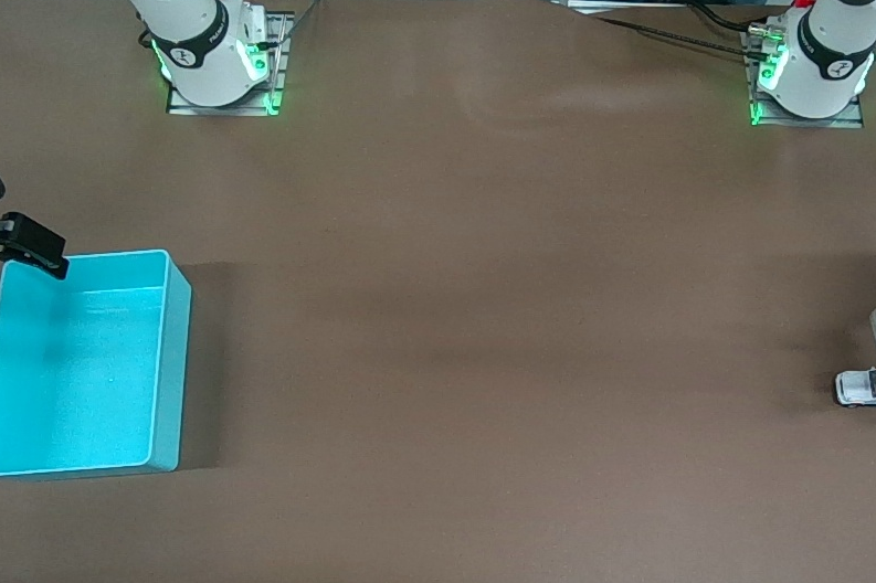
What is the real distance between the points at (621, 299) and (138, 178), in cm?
83.0
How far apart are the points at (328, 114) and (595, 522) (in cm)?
81.8
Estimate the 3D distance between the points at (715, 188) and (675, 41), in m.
0.304
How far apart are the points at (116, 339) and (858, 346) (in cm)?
114.8
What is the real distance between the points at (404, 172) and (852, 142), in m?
0.763
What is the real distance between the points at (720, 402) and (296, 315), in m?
0.667
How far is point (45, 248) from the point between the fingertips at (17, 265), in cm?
8.5
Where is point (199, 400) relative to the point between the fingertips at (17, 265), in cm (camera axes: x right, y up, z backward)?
2.7, -15.4, -36.5
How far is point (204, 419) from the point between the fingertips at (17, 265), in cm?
40.1
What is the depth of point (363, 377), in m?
1.099
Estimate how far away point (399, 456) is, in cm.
106.1
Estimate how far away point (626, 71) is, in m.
1.251
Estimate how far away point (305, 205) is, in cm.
119.1
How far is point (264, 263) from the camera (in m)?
1.160
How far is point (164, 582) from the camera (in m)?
0.999
